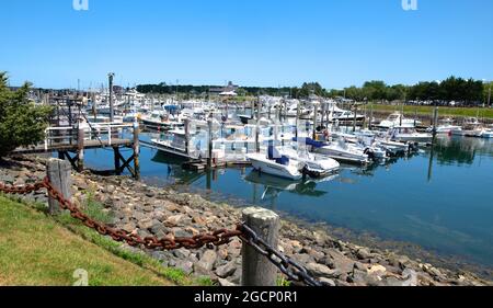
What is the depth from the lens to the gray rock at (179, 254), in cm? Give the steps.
Edge pixels: (172, 253), (190, 251)
Real size across the line of sight ≈ 37.3 cm
Apparent size = √((190 - 172)² + (253 - 251)²) = 18 px
Focal length ≈ 410 px
Distance = focal length · real size / apparent size = 410 · 37.3 / 18 = 849.6 cm
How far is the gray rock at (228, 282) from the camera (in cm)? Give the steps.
Edge pixels: (218, 281), (237, 284)
Real size across the line of sight ≈ 30.8 cm
Apparent size = √((237 - 218)² + (284 - 281)²) = 19 px
Distance = focal length · real size / apparent size = 410 · 30.8 / 19 = 664.6 cm
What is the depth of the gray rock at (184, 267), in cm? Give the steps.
Edge pixels: (175, 266), (193, 266)
Real size across the line of sight ≈ 30.4 cm
Apparent size = 193 - 175 = 18 px
Distance = focal length · real size / apparent size = 410 · 30.4 / 18 = 692.4 cm
